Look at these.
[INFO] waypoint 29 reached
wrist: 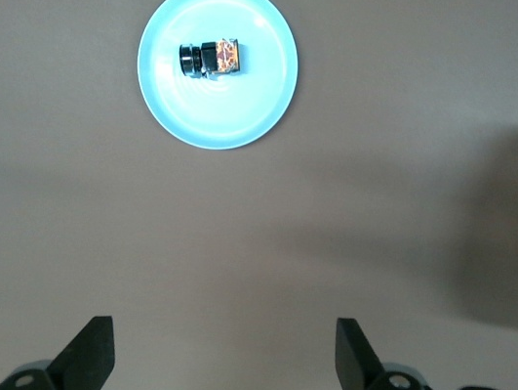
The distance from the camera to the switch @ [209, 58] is 420 mm.
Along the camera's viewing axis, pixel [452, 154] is 463 mm out.
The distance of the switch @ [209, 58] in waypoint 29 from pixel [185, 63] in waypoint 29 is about 27 mm.
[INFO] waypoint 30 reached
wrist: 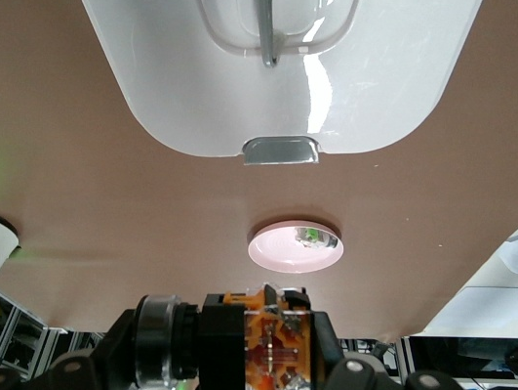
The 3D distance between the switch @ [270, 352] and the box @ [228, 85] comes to 189 mm.
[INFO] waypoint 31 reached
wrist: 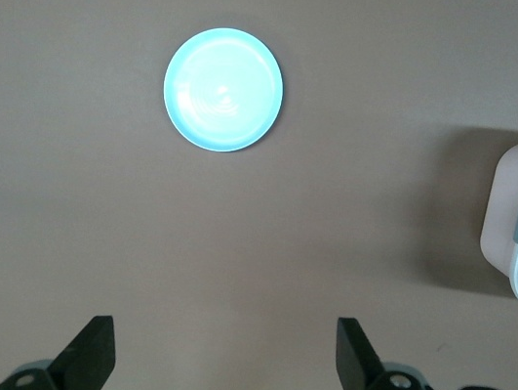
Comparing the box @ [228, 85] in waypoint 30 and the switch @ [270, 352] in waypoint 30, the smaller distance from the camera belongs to the switch.
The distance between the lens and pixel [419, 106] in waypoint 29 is 453 mm.
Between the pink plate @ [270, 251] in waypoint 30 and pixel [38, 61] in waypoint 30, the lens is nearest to pixel [38, 61] in waypoint 30.
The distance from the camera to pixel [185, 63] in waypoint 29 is 420 mm.
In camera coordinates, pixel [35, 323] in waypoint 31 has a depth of 675 mm.
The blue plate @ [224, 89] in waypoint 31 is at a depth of 592 mm.
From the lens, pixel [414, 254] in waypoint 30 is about 779 mm away.
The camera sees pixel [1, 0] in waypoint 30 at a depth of 368 mm.
